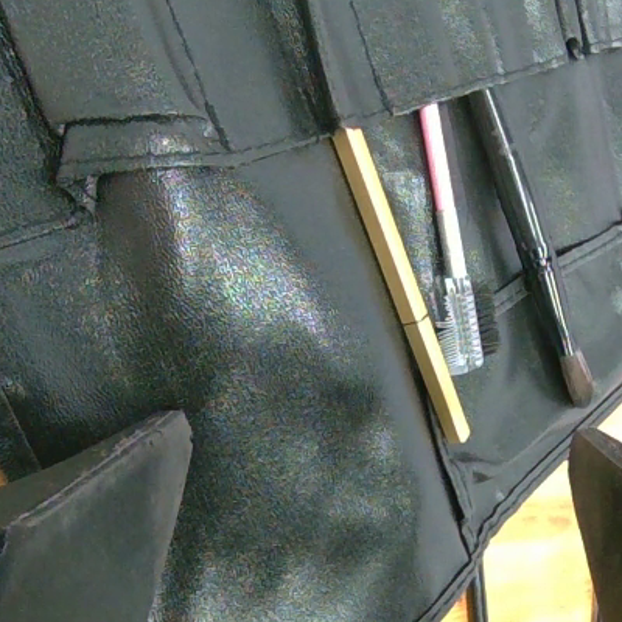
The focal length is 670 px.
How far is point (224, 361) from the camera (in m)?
0.16
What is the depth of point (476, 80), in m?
0.21
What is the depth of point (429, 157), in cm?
20.0
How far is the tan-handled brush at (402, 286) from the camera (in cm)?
18.9
